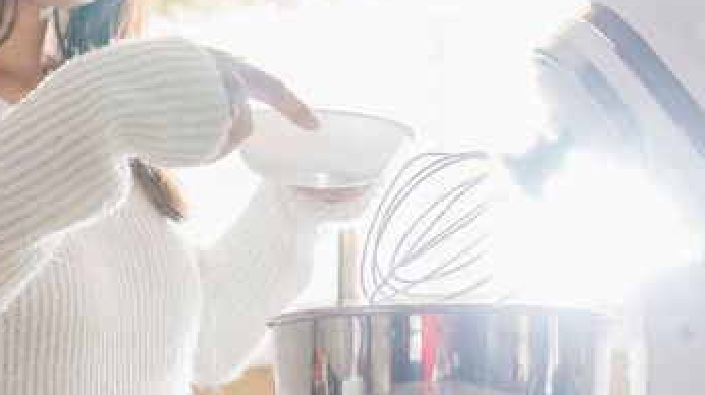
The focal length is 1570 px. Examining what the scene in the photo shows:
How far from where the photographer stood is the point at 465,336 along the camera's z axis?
0.72 m

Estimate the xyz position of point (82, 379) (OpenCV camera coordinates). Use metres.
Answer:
(-0.19, 0.13, 1.11)

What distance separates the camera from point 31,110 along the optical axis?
84 cm

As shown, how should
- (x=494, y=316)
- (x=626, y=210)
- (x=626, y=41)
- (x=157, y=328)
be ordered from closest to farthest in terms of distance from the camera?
(x=494, y=316) → (x=626, y=41) → (x=157, y=328) → (x=626, y=210)

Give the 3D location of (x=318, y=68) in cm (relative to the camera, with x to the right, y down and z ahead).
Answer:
(-5, -20, 246)

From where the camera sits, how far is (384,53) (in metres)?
2.42

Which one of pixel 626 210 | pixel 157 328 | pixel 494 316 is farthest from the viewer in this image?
pixel 626 210

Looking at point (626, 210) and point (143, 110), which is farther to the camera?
point (626, 210)

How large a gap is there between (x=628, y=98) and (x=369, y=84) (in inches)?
61.0

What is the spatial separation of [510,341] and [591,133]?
215 millimetres

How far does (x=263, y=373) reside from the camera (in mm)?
2425

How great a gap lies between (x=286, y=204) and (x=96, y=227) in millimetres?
185

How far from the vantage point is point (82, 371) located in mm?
1109

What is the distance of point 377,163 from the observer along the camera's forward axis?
3.44 ft

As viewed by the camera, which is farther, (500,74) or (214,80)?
(500,74)

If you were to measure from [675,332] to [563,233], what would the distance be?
1158 mm

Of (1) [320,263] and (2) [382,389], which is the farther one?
(1) [320,263]

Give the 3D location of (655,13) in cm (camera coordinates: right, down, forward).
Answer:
(17, -10, 89)

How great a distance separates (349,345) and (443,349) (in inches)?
1.8

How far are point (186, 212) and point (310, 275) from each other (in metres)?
0.13

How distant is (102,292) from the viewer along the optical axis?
1.13 meters

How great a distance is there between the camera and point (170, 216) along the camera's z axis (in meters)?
1.27

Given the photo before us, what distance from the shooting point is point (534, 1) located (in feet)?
7.51
